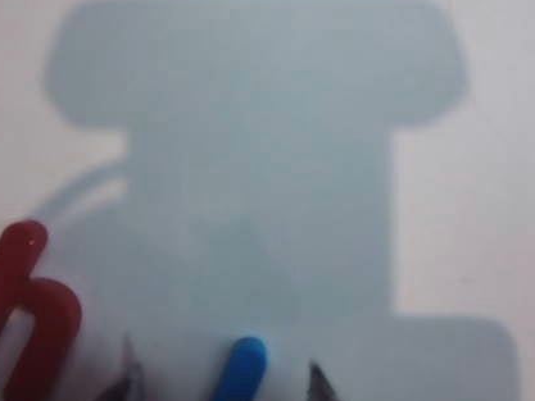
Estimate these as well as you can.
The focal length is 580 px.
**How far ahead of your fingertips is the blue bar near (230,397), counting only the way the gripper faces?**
6 millimetres

